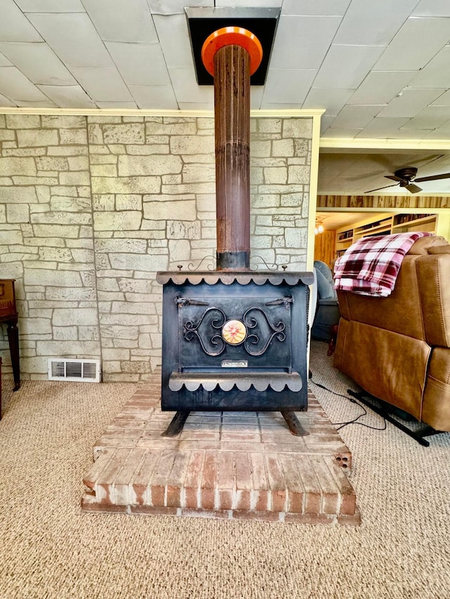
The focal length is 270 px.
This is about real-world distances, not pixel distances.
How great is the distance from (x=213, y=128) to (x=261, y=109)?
1.27 feet

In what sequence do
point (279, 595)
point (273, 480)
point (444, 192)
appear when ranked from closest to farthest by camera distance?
point (279, 595) → point (273, 480) → point (444, 192)

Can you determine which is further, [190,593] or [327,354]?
[327,354]

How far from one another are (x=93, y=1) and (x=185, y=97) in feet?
2.46

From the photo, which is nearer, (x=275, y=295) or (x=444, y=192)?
(x=275, y=295)

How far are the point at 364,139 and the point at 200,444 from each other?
3.02m

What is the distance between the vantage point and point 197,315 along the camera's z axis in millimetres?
1238

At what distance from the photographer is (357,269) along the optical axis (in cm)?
191

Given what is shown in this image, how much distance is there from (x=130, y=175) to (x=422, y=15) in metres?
1.95

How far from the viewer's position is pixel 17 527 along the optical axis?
101 cm

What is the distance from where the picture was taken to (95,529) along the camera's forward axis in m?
1.01

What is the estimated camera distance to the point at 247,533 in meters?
1.00

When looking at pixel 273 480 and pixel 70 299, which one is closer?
pixel 273 480

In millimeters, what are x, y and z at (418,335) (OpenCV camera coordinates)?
(1098, 204, 1539)

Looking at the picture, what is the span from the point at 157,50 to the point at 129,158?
778mm

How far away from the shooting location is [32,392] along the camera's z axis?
212cm

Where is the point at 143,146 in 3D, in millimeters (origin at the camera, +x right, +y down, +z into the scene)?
(-641, -1209, 2133)

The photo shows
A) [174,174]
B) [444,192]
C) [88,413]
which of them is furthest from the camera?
[444,192]

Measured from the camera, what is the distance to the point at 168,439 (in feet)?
4.21

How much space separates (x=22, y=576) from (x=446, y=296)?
2042mm

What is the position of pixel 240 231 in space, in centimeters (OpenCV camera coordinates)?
(7, -34, 134)

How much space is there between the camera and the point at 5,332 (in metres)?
2.30

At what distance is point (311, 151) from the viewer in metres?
2.12
